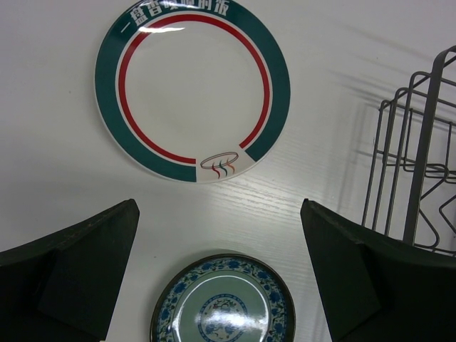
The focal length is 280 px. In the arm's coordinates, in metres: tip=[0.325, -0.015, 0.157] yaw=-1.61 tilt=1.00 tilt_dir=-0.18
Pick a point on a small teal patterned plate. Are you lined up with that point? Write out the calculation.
Small teal patterned plate: pixel (229, 297)
Going straight down, the gripper lands at: (192, 204)
Gap right in the picture ~ 0.039 m
Gap up in the picture ~ -0.099 m
Picture right, in the arm's axes = (cos(yaw), sin(yaw)) = (cos(-1.61), sin(-1.61)) = (-0.039, -0.999)
Picture up, in the arm's axes = (-sin(yaw), cos(yaw)) = (0.999, -0.039)
Move = gap right * picture right + gap up * picture up = 0.039 * (-0.039, -0.999) + (-0.099) * (0.999, -0.039) = (-0.100, -0.035) m
Goal = tip + move = (0.325, -0.015) + (-0.100, -0.035) = (0.225, -0.050) m
Distance to move = sqrt((-0.100)**2 + (-0.035)**2) = 0.106 m
Lined up (within 0.02 m)? 0.106 >= 0.02, so no
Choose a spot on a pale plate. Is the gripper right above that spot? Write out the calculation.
Pale plate: pixel (192, 81)
Going straight down, the gripper lands at: (192, 204)
Gap right in the picture ~ -0.002 m
Gap up in the picture ~ 0.130 m
Picture right, in the arm's axes = (cos(yaw), sin(yaw)) = (cos(-1.61), sin(-1.61)) = (-0.039, -0.999)
Picture up, in the arm's axes = (-sin(yaw), cos(yaw)) = (0.999, -0.039)
Move = gap right * picture right + gap up * picture up = -0.002 * (-0.039, -0.999) + 0.130 * (0.999, -0.039) = (0.130, -0.003) m
Goal = tip + move = (0.325, -0.015) + (0.130, -0.003) = (0.455, -0.018) m
Distance to move = sqrt(0.130**2 + (-0.003)**2) = 0.130 m
Lined up (within 0.02 m)? 0.130 >= 0.02, so no
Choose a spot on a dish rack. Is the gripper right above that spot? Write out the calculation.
Dish rack: pixel (432, 167)
Going straight down, the gripper lands at: (192, 204)
Gap right in the picture ~ 0.306 m
Gap up in the picture ~ 0.044 m
Picture right, in the arm's axes = (cos(yaw), sin(yaw)) = (cos(-1.61), sin(-1.61)) = (-0.039, -0.999)
Picture up, in the arm's axes = (-sin(yaw), cos(yaw)) = (0.999, -0.039)
Move = gap right * picture right + gap up * picture up = 0.306 * (-0.039, -0.999) + 0.044 * (0.999, -0.039) = (0.032, -0.307) m
Goal = tip + move = (0.325, -0.015) + (0.032, -0.307) = (0.357, -0.322) m
Distance to move = sqrt(0.032**2 + (-0.307)**2) = 0.309 m
Lined up (within 0.02 m)? 0.309 >= 0.02, so no
